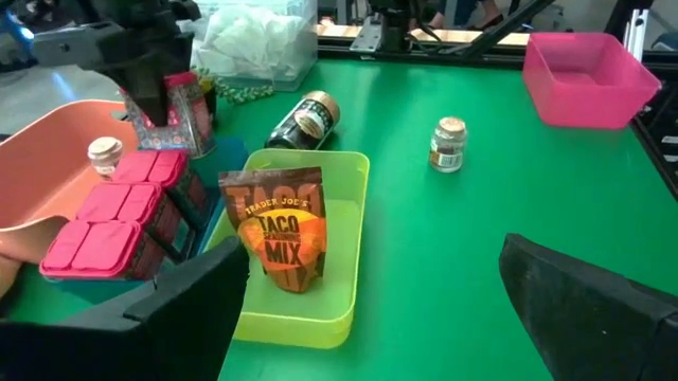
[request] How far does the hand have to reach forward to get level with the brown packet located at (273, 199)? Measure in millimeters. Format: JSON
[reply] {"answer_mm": 147}
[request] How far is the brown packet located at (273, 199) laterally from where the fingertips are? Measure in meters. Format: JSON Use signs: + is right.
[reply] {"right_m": -0.063}
